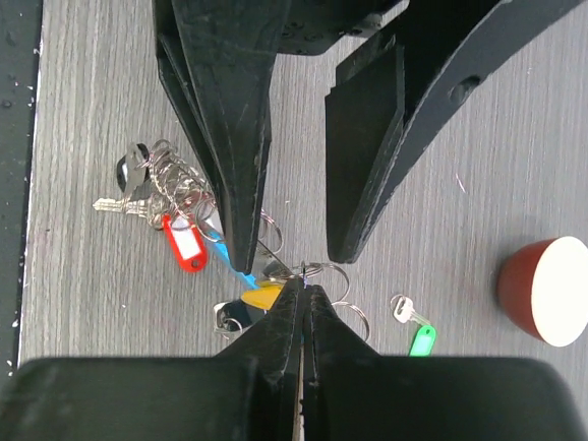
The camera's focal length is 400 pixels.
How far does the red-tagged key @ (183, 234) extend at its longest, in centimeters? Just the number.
4.3
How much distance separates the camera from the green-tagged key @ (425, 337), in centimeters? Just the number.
39.7
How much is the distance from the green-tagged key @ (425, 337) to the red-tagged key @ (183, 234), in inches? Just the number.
10.1
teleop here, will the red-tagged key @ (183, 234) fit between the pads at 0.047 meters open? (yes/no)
Yes.
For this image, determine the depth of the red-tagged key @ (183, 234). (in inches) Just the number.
10.8
